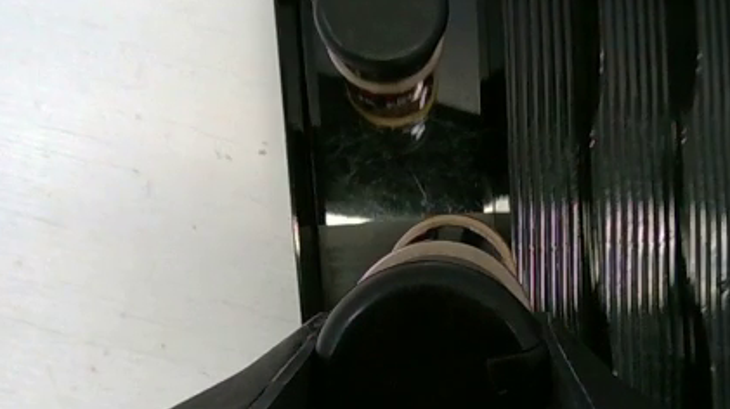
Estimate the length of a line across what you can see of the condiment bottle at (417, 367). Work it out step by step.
True span ~ 4.2 cm
Edge pixels: (314, 408), (537, 321)
Span in the image = sqrt((537 - 314)**2 + (408 - 321)**2) = 239 px
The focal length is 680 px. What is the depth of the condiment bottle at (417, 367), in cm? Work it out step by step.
Depth = focal length * true span / span in the image = 680 * 4.2 / 239 = 11.9 cm
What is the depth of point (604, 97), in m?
0.30
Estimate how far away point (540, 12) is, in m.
0.30
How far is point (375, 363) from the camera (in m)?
0.12
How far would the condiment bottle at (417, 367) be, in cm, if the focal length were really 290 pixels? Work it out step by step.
Depth = focal length * true span / span in the image = 290 * 4.2 / 239 = 5.1 cm
